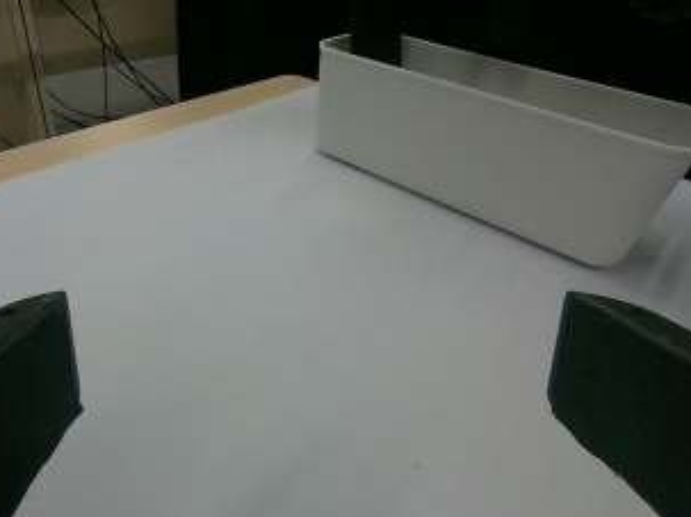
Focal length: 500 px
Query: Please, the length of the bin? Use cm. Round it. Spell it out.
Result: Twenty-six centimetres
